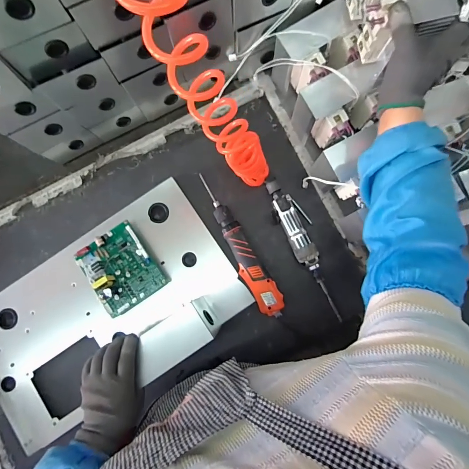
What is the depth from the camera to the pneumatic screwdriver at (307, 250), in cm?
58.5
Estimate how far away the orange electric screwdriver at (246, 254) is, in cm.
59.2
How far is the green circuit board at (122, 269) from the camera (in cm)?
57.2
